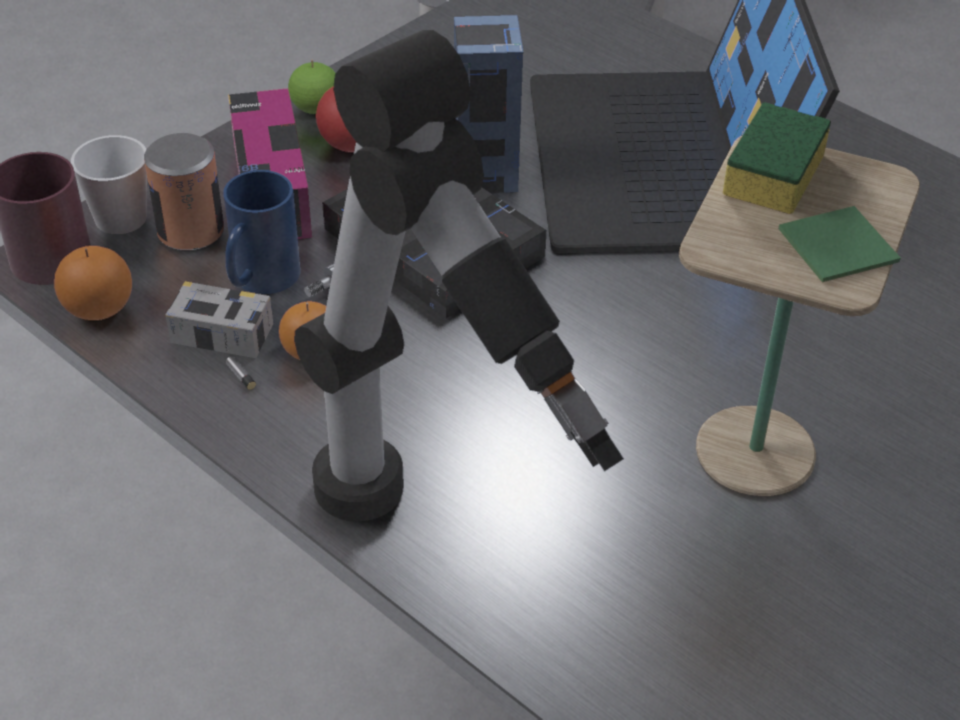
Q1. How far apart, point to point, are the mug @ 261,233 and the spot at pixel 351,603?
A1. 1.0 metres.

Q2. The laptop @ 667,130 to the can @ 184,191, how far?
A2. 0.6 metres.

Q3. what depth is the tile @ 838,243 at
A3. 1.2 metres.

Q4. Depth of the spot at pixel 186,321 from the viewer?
A4. 1.5 metres.

Q5. Checking: how far is the spot at pixel 351,603 from my camera right now?
A5. 2.4 metres.

Q6. Tell me how far into the scene the laptop @ 667,130 sits, measured from the camera.
A6. 1.8 metres.

Q7. Next, the distance between the spot at pixel 186,321 and the tile @ 838,243.
A7. 0.7 metres.

Q8. How far are the spot at pixel 695,23 and the spot at pixel 354,518 from each other?
A8. 2.5 metres.

